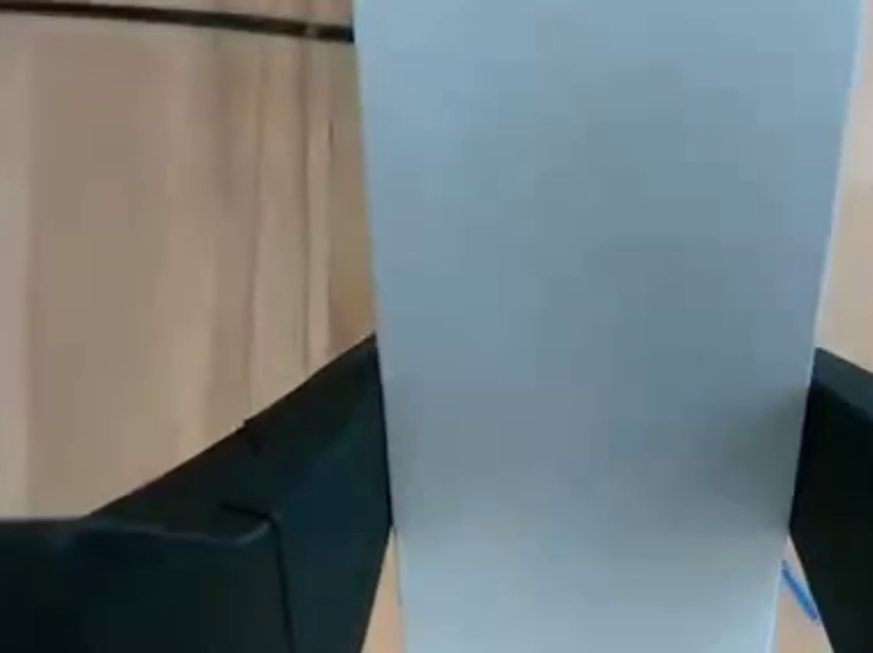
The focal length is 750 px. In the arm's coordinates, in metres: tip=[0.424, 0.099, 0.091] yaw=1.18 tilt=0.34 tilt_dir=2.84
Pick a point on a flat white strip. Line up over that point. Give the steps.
Flat white strip: at (603, 292)
Going straight down, the gripper lands at: (604, 372)
Error right in the picture ≈ -0.002 m
Error up in the picture ≈ 0.014 m
Picture right, in the arm's axes = (cos(yaw), sin(yaw)) = (cos(1.18), sin(1.18)) = (0.381, 0.925)
Picture up, in the arm's axes = (-sin(yaw), cos(yaw)) = (-0.925, 0.381)
Move = error right × picture right + error up × picture up = -0.002 × (0.381, 0.925) + 0.014 × (-0.925, 0.381) = (-0.014, 0.003) m
Target = tip + move = (0.424, 0.099) + (-0.014, 0.003) = (0.410, 0.102) m
Length of the move = √((-0.014)² + 0.003²) = 0.014 m
Lined up before moving (within 0.02 m)? 0.014 < 0.02, so yes
